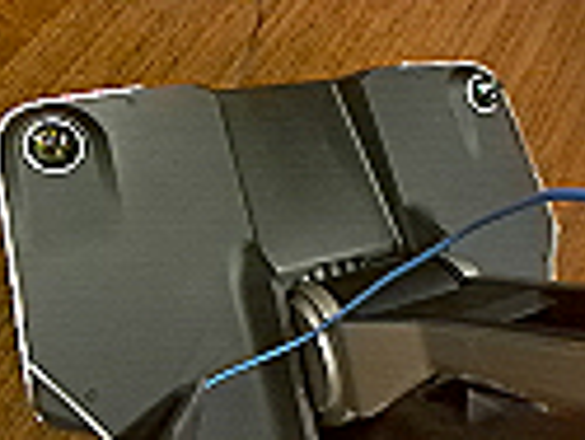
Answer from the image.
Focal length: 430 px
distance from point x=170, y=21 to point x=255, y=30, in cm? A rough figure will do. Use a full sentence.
From point x=170, y=21 to point x=255, y=30 it is 16 centimeters.
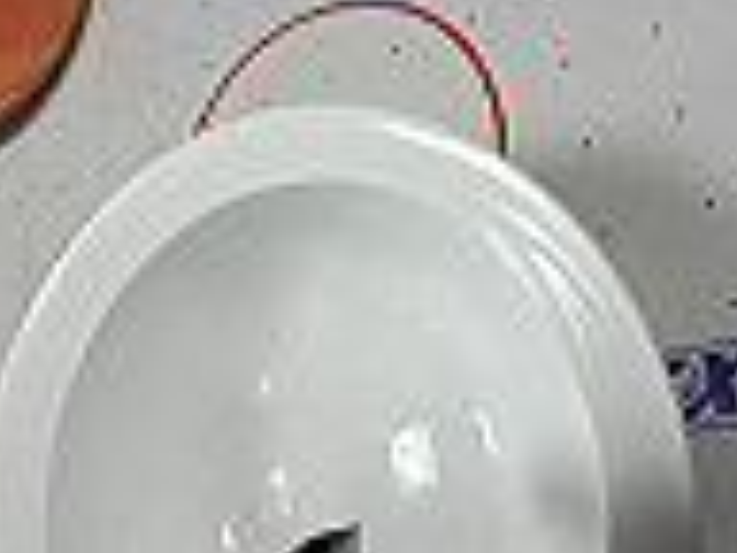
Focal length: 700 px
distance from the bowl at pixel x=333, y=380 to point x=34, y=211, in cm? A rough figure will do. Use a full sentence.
From the bowl at pixel x=333, y=380 to point x=34, y=211 it is 18 centimeters.
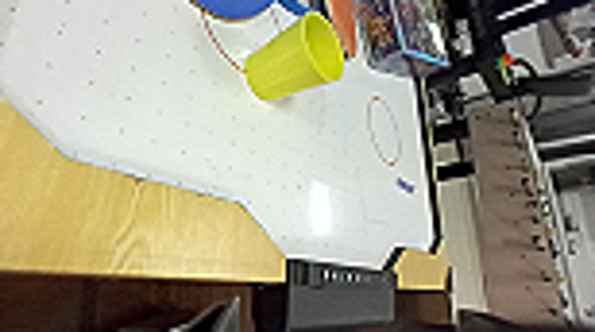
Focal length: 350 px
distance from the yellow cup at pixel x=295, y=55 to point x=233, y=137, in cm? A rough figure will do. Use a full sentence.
From the yellow cup at pixel x=295, y=55 to point x=233, y=137 it is 10 centimeters.
